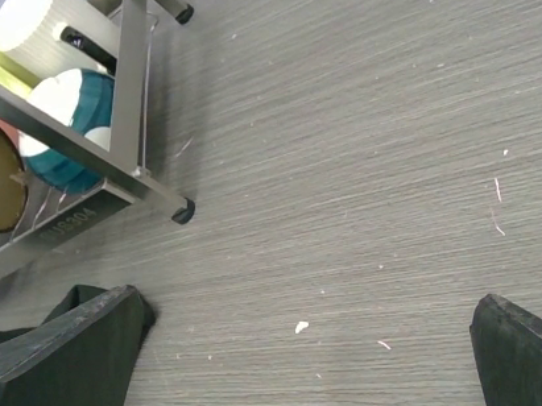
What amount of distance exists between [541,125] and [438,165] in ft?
0.215

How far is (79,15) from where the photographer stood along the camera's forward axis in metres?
0.543

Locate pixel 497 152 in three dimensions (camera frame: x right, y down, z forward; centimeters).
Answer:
(13.8, -3.1, 33.9)

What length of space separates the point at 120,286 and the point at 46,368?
1.432ft

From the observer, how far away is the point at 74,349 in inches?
4.39

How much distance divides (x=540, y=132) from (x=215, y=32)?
1.220 ft

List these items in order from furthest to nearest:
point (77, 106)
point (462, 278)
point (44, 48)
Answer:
point (44, 48), point (77, 106), point (462, 278)

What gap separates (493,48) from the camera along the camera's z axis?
1.221 ft

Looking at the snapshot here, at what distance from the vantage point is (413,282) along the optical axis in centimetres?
33.7

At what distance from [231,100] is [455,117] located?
0.759 feet

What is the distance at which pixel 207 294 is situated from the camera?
447 mm

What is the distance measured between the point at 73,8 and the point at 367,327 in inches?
15.69

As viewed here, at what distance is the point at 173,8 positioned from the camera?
0.640 metres

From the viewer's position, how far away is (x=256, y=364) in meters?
0.387

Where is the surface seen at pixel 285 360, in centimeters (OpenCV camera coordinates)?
(1.0, 10.5, 37.3)

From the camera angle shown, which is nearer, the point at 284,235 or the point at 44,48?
the point at 284,235

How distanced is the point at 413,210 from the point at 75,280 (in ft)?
1.189

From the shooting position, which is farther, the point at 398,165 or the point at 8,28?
the point at 8,28

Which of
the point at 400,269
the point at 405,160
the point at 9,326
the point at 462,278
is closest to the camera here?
the point at 462,278

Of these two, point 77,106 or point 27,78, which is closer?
point 77,106

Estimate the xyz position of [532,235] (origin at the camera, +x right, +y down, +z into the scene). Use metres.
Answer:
(0.144, 0.018, 0.303)

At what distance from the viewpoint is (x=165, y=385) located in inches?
17.10

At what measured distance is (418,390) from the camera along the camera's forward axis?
1.006ft
